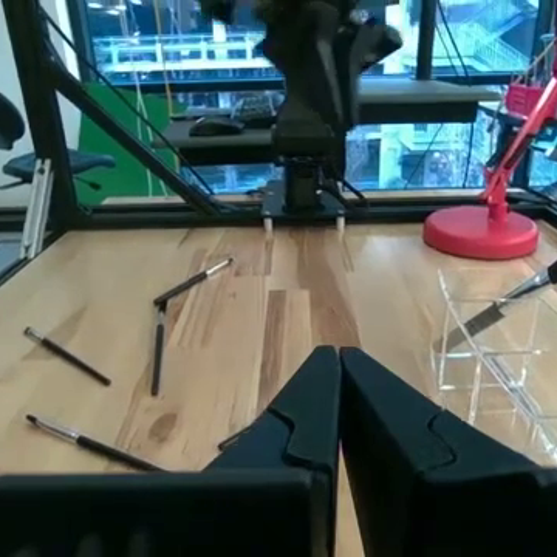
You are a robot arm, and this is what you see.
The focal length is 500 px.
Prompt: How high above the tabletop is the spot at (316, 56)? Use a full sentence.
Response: Relative to the tabletop, the height of the spot at (316, 56) is 23.7 cm.

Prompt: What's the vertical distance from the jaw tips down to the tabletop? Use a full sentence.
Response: To bring its tips level with the tabletop, the hand must descend 18.3 cm.

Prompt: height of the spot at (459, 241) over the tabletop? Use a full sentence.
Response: Relative to the tabletop, the height of the spot at (459, 241) is 1.6 cm.

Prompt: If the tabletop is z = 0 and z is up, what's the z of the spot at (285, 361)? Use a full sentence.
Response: Relative to the tabletop, the height of the spot at (285, 361) is 0.0 cm.

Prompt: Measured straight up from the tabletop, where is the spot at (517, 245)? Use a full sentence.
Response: Relative to the tabletop, the height of the spot at (517, 245) is 1.5 cm.

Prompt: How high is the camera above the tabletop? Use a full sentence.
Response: The lens's height over the tabletop is 24.6 cm.

